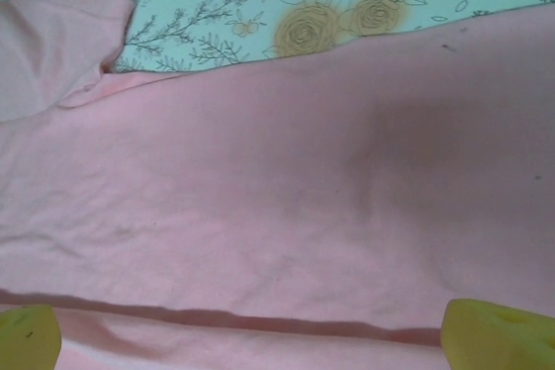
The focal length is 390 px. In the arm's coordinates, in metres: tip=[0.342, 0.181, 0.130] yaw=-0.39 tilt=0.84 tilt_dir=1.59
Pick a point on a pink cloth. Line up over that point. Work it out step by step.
Pink cloth: at (239, 221)
Spot straight below the gripper: (341, 307)
Gap right in the image: about -0.054 m
Gap up in the image: about 0.048 m
Image right, in the arm's axes = (cos(yaw), sin(yaw)) = (cos(-0.39), sin(-0.39)) = (0.925, -0.380)
Image up, in the arm's axes = (-sin(yaw), cos(yaw)) = (0.380, 0.925)
Move = gap right * image right + gap up * image up = -0.054 * (0.925, -0.380) + 0.048 * (0.380, 0.925) = (-0.032, 0.065) m
Target = tip + move = (0.342, 0.181) + (-0.032, 0.065) = (0.310, 0.246) m
Length of the move = sqrt((-0.032)^2 + 0.065^2) = 0.072 m
Lined up before the move (within 0.02 m)? 0.072 >= 0.02, so no
